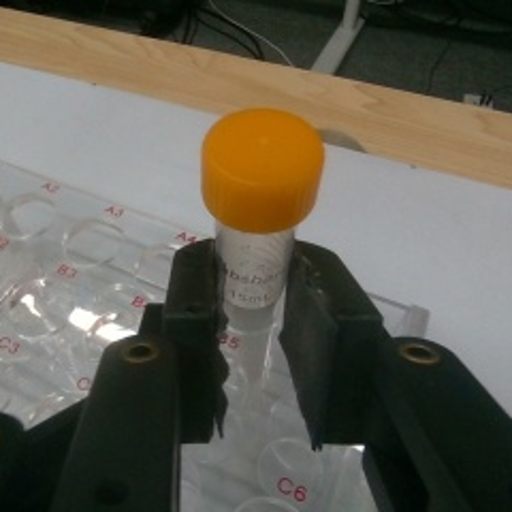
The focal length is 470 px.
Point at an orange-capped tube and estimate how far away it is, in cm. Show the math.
Pixel: (261, 152)
Opposite edges: (210, 211), (310, 211)
Size in the image = 310 - 210 = 100 px
Physical size: about 1.5 cm
Distance = focal length * physical size / size in the image = 470 * 1.5 / 100 = 7.0 cm
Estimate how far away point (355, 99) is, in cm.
31.4
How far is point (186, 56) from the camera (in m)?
0.353
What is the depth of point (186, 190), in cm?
24.0
